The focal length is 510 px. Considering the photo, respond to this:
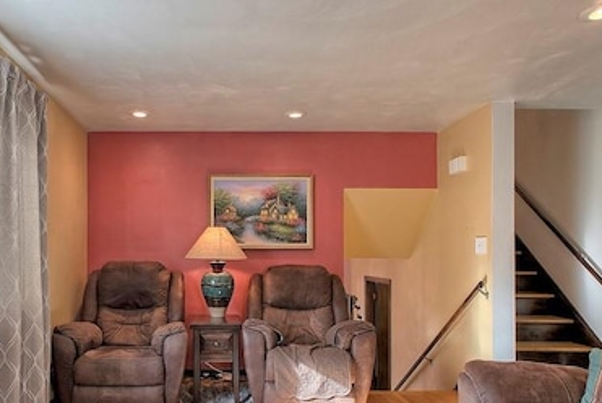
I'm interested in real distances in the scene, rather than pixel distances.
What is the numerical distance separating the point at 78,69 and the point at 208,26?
996mm

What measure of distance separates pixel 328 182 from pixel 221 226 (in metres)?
1.06

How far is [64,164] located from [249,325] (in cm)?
190

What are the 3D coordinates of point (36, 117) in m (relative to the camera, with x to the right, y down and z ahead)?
(-1.60, -0.50, 2.97)

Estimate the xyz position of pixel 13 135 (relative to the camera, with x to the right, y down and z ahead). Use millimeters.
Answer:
(-1526, -349, 2584)

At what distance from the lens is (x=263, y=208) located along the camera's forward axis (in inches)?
182

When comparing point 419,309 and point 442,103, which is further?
point 419,309

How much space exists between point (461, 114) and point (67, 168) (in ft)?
10.4

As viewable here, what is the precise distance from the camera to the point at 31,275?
108 inches

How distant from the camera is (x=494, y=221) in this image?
3.95 metres

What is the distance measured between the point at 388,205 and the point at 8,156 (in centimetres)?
341

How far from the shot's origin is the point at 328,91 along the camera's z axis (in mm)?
3601

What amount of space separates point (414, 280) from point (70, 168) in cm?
361

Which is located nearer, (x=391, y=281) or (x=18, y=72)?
(x=18, y=72)

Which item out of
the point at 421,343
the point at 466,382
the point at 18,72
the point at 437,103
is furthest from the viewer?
the point at 421,343

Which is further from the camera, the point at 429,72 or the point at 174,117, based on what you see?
the point at 174,117

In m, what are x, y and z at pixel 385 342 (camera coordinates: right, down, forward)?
(1.02, 1.73, 6.18)

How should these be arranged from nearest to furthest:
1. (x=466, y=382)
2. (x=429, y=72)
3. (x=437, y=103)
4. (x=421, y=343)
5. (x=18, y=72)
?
(x=466, y=382) → (x=18, y=72) → (x=429, y=72) → (x=437, y=103) → (x=421, y=343)

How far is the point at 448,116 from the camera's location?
14.4ft

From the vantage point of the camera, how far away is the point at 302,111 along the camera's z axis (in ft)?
13.3

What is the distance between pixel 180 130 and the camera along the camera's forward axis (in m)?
4.55

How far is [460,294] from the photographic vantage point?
4.43 metres

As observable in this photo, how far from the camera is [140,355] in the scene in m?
3.25
